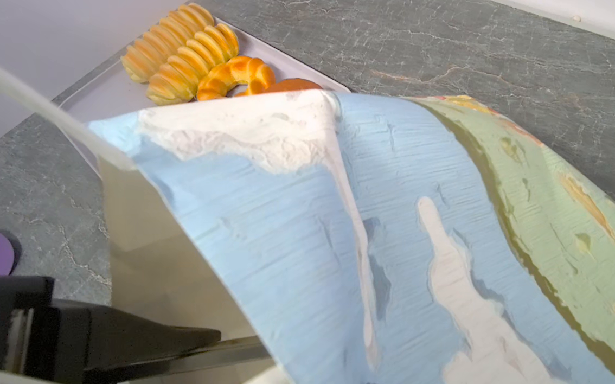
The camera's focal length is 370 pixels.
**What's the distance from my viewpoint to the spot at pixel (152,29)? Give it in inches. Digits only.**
22.9

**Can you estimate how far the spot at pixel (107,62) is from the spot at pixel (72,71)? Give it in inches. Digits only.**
2.0

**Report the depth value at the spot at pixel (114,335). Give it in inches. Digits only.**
6.1

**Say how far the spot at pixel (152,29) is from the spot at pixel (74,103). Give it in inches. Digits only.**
6.2

